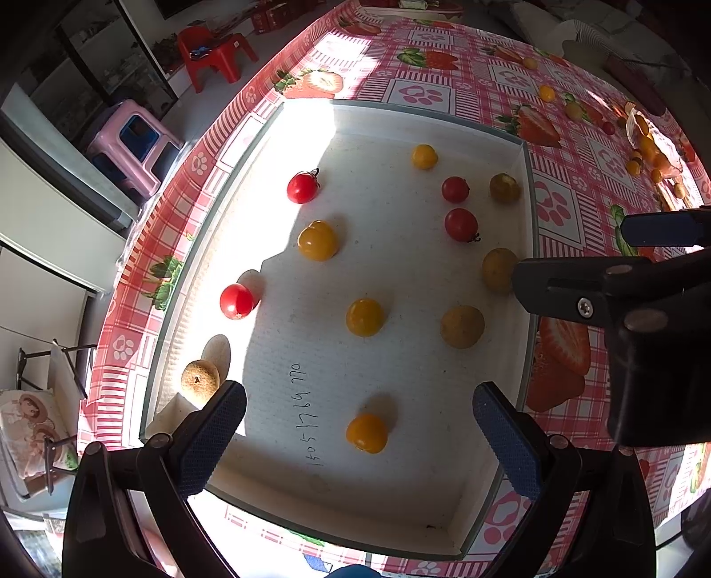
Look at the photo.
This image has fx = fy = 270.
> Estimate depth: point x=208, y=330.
Approximately 16.6 cm.
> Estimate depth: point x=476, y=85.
Approximately 23.1 cm.
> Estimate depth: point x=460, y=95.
Approximately 22.4 cm.
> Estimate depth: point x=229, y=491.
Approximately 11.6 cm.
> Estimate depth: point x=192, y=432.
Approximately 6.6 cm.
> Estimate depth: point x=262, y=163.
Approximately 19.1 cm.
